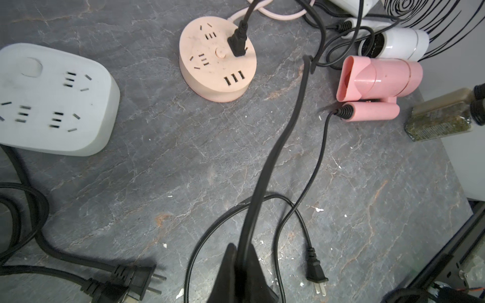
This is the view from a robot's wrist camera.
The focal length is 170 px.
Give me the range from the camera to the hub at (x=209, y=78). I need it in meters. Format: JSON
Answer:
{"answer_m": 0.224}
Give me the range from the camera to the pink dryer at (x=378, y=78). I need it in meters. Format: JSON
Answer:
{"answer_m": 0.289}
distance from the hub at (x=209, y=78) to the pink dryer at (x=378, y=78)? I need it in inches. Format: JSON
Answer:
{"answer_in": 11.2}
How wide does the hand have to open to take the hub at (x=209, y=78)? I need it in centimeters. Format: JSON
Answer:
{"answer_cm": 10.8}
